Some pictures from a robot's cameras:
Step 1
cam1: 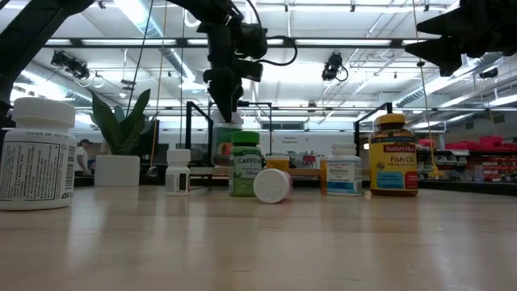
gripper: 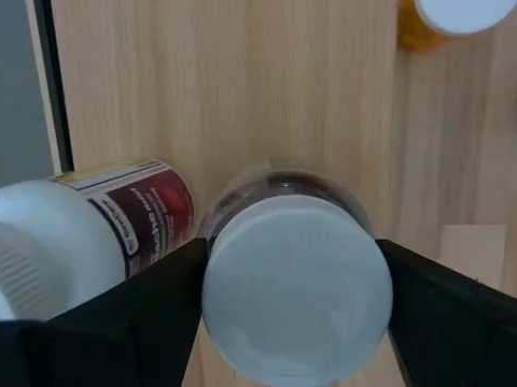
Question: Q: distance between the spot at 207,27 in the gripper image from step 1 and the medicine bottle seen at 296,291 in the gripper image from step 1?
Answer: Around 16.3 centimeters.

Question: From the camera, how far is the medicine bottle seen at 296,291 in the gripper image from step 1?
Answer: 8.5 centimeters.

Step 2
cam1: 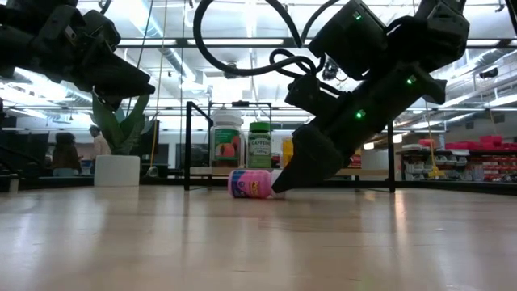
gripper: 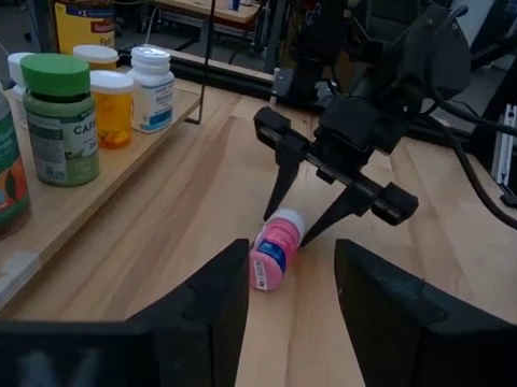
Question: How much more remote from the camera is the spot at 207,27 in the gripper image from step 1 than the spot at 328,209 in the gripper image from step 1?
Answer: The gap is 10.5 centimeters.

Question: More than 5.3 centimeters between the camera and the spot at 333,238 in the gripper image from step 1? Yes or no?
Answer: Yes

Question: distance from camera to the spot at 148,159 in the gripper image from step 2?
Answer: Estimated at 42.7 centimeters.

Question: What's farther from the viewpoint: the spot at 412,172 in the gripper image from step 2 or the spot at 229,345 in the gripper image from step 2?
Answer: The spot at 412,172 in the gripper image from step 2.

